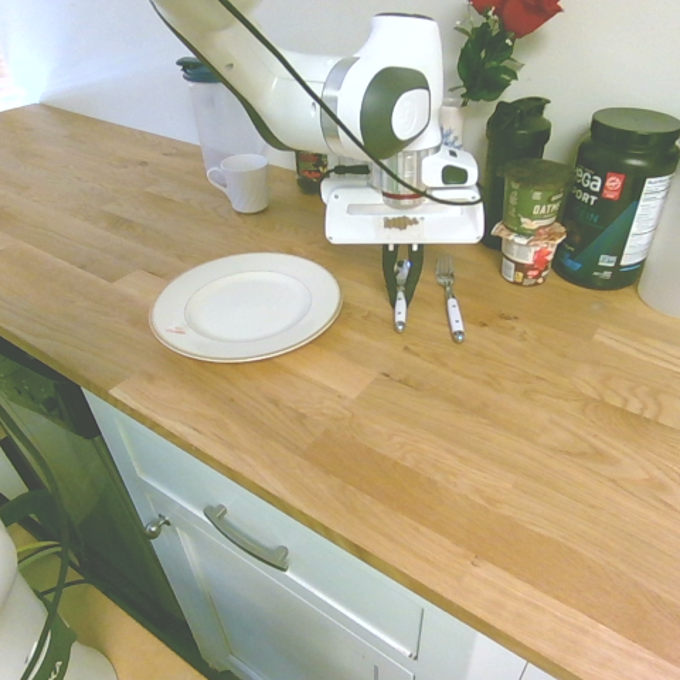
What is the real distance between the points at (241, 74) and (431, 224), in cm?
27.8
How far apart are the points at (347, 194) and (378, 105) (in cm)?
17.1
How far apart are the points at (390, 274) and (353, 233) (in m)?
0.076
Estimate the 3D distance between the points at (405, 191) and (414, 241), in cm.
7.1
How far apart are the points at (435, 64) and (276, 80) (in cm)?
16.4
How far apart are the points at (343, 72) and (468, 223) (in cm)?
24.1
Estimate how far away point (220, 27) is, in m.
0.387
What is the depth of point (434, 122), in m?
0.611
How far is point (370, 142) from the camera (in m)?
0.524
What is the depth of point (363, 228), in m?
0.693
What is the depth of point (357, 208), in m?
0.682
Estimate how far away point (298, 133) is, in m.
0.560
